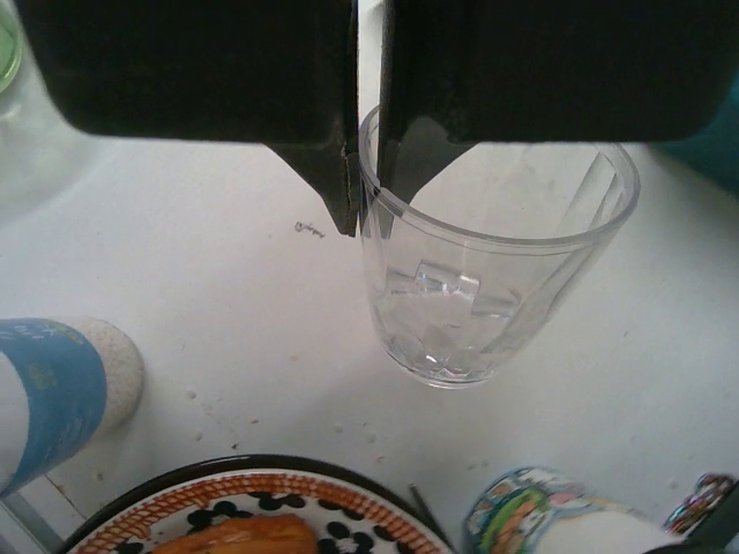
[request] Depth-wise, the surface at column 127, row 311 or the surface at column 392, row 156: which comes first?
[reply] The surface at column 392, row 156.
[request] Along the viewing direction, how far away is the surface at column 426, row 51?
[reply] 0.048 m.
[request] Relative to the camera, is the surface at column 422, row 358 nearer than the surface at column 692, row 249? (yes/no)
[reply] Yes.
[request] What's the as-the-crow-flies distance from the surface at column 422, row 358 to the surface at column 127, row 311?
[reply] 0.146 m.
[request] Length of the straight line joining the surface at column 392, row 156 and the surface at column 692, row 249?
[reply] 0.253 m.
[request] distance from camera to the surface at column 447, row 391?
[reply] 0.238 m.
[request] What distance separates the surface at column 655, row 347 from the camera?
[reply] 0.253 m.
